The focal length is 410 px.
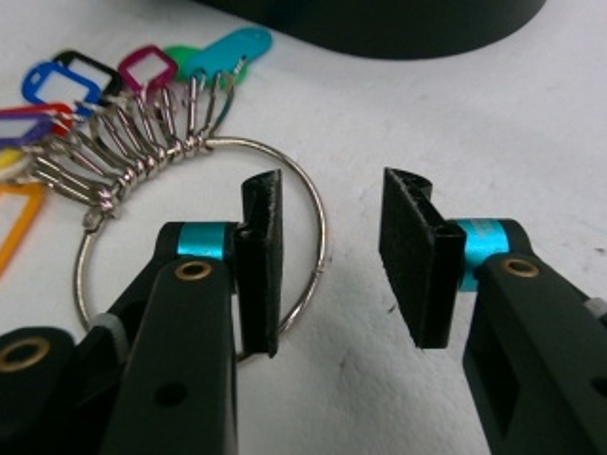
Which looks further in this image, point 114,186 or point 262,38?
point 262,38

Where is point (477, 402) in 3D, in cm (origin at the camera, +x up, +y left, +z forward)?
(-3.2, -3.2, 7.5)

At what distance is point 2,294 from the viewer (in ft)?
0.45

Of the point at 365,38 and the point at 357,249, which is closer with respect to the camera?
the point at 357,249

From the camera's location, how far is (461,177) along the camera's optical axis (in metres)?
0.15

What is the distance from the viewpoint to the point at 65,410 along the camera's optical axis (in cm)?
5.2

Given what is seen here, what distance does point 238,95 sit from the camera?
0.582ft

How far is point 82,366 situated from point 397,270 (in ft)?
0.22

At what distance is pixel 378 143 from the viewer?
0.16 m

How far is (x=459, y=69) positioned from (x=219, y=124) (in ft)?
0.34

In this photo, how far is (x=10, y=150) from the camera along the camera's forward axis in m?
0.16

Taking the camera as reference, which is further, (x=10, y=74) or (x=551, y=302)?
(x=10, y=74)

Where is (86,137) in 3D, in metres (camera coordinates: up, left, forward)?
(0.035, 0.085, 0.160)

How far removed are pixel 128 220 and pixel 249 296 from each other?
0.278 feet

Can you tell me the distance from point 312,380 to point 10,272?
0.360ft

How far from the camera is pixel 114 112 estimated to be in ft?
0.55

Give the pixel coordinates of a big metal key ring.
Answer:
[300,275]

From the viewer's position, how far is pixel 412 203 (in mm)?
89
